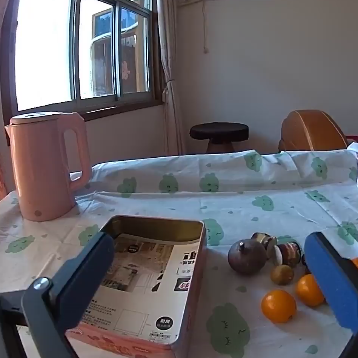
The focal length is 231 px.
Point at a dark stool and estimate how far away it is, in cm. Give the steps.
Position in the image: (218, 134)
Endpoints: (194, 139), (248, 135)
Size in pixels = sqrt((248 - 194)^2 + (139 - 135)^2) = 54 px
True size: about 53.5 cm
Distance = focal length * true size / size in pixels = 231 * 53.5 / 54 = 228.9 cm
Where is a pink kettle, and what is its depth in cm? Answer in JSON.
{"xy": [46, 166], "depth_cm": 38.3}
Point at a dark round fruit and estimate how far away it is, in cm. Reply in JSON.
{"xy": [247, 256], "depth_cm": 26.3}
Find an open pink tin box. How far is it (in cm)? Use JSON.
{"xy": [154, 283], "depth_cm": 26.2}
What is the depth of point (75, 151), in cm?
130.1
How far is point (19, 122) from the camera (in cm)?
32.8
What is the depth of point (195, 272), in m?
0.236
